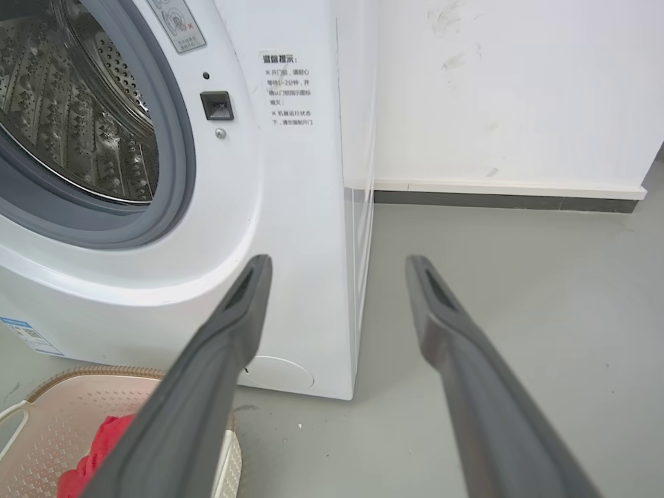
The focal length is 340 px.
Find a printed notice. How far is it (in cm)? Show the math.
Pixel: (288, 77)
Endpoints: (285, 52), (290, 128)
Size in the image = √((290 - 285)² + (128 - 52)²) = 76 px
Actual size ≈ 4.9 cm
Depth = focal length × actual size / size in the image = 340 × 4.9 / 76 = 21.9 cm
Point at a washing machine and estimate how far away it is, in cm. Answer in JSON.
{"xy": [133, 135], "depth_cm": 68.2}
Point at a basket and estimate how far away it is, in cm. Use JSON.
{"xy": [90, 393], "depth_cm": 48.9}
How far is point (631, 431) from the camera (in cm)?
49.0
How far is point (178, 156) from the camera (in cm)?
30.3
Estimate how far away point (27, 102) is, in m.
0.52
